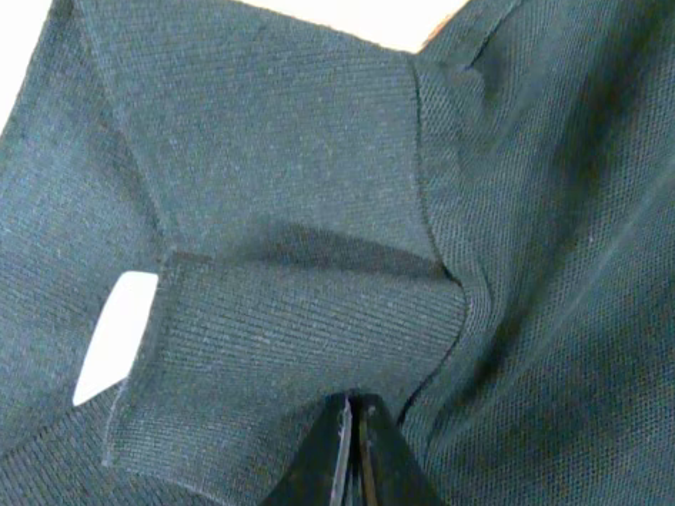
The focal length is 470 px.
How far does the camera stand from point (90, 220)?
0.326ft

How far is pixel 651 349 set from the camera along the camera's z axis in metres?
0.099

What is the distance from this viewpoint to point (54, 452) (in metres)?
0.098

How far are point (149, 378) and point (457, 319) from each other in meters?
0.062

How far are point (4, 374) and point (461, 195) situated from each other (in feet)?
0.343

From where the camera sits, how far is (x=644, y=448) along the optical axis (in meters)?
0.095

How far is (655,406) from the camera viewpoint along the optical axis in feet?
0.314

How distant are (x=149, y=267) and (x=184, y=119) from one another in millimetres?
32

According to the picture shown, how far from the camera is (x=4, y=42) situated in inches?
4.20

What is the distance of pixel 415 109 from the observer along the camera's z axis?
101 millimetres

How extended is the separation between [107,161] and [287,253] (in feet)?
0.138

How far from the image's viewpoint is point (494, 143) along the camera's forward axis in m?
0.105

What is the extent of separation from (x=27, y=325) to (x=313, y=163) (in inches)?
2.71

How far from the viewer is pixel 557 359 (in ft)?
0.334

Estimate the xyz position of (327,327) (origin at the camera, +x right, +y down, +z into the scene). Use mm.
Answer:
(-2, 14, 89)

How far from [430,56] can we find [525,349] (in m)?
0.070

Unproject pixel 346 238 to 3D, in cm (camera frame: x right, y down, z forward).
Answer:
(0.2, -0.3, 10.1)

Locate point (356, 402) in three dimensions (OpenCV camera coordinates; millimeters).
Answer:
(4, 30, 91)
